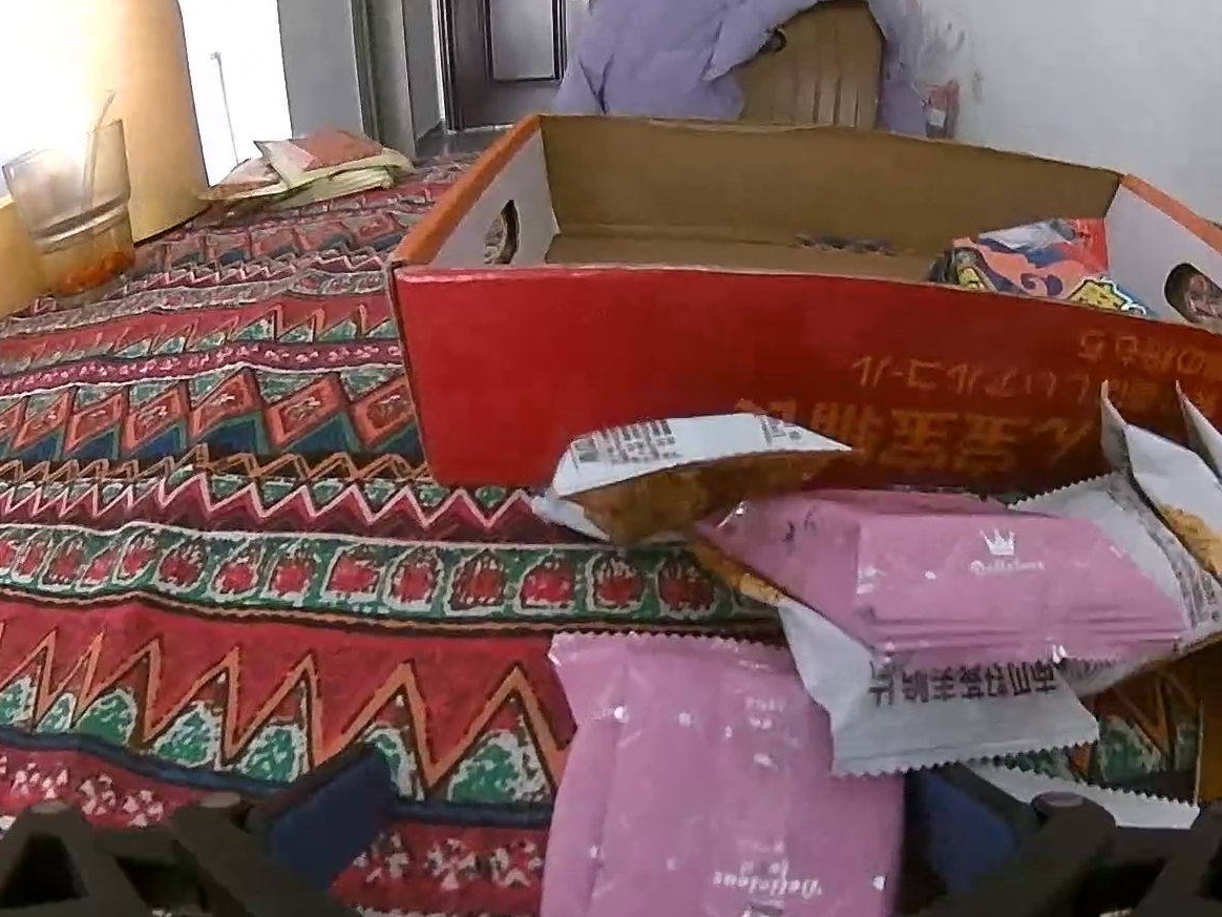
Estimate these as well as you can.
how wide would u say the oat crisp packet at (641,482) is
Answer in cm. 2.0
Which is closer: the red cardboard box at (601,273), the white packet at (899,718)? white packet
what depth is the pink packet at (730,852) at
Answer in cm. 11.7
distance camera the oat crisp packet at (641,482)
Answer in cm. 15.0
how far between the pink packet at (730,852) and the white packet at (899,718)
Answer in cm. 3.4
